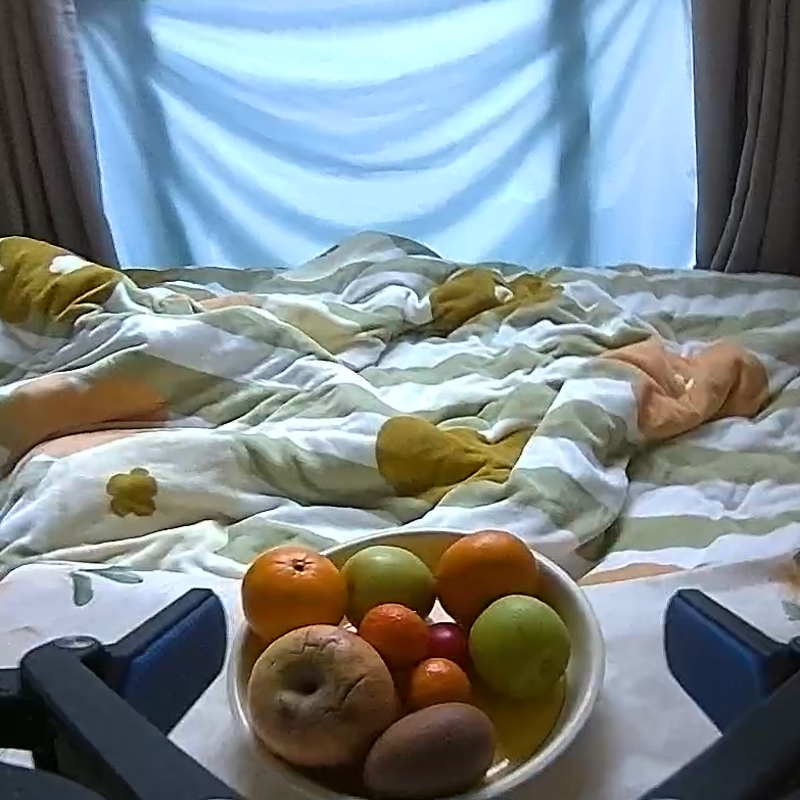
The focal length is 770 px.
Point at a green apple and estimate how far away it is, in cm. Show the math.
Position in the image: (390, 579)
Edges: (346, 583), (434, 578)
Span in pixels = sqrt((434 - 346)^2 + (583 - 578)^2) = 88 px
True span: about 4.8 cm
Distance from the camera = focal length * true span / span in pixels = 770 * 4.8 / 88 = 42.0 cm
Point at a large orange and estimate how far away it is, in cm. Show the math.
Position in the image: (294, 594)
Edges: (244, 603), (343, 576)
Span in pixels = sqrt((343 - 244)^2 + (603 - 576)^2) = 103 px
True span: about 5.5 cm
Distance from the camera = focal length * true span / span in pixels = 770 * 5.5 / 103 = 41.1 cm
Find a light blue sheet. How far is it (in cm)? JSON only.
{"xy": [390, 107], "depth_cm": 147.1}
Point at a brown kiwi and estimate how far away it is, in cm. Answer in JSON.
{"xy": [430, 752], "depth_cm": 31.4}
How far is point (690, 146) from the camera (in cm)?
145.3
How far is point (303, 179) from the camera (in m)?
1.57
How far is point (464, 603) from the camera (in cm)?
40.3
